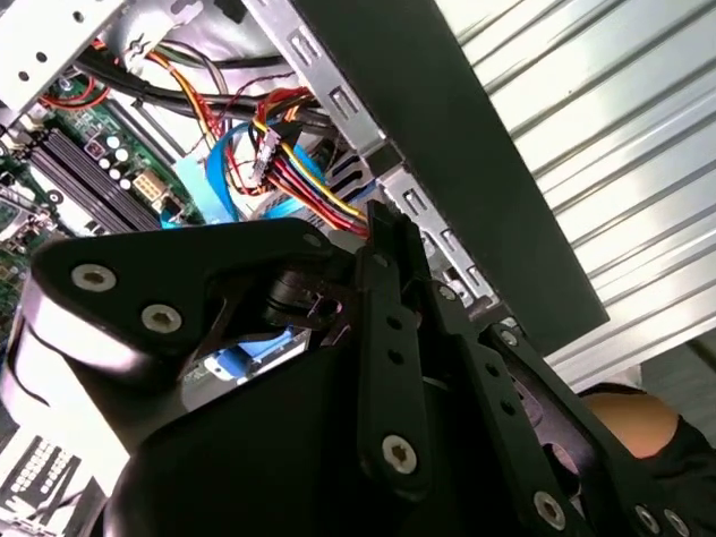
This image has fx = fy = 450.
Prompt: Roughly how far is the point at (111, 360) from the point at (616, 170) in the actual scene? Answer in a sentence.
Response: A straight line from the point at (111, 360) to the point at (616, 170) would be 387 mm long.

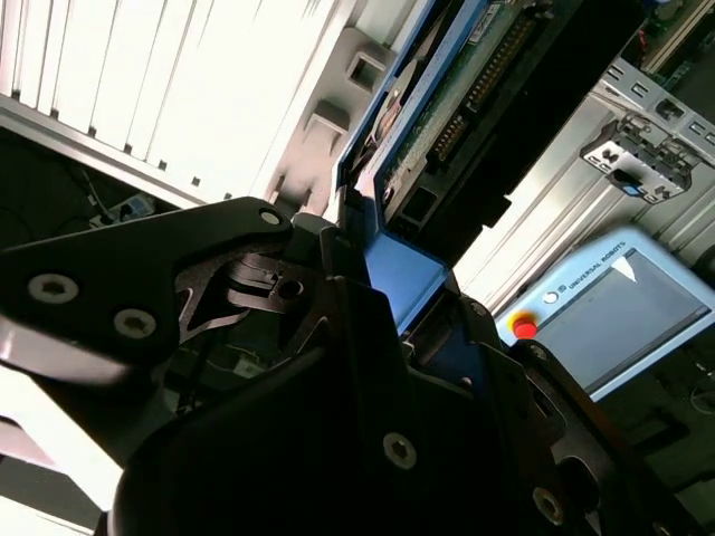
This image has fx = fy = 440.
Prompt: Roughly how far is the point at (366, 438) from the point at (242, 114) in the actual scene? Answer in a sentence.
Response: A straight line from the point at (366, 438) to the point at (242, 114) would be 456 mm long.

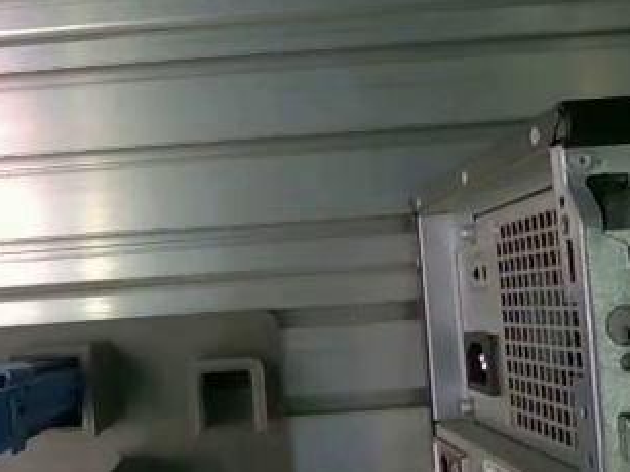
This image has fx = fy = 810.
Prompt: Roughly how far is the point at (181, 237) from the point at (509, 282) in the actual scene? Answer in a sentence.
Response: A straight line from the point at (181, 237) to the point at (509, 282) would be 149 mm long.

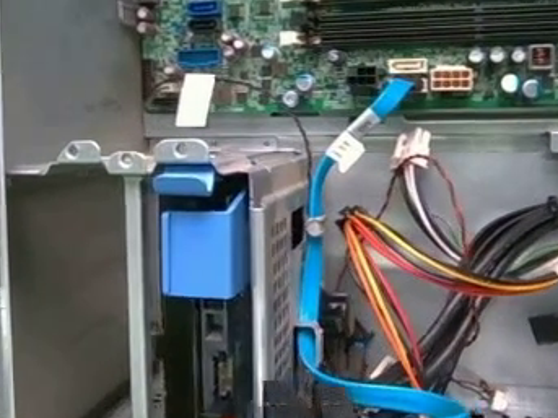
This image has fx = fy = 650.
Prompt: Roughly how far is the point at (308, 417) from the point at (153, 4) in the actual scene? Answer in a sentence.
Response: A straight line from the point at (308, 417) to the point at (153, 4) would be 246 mm long.

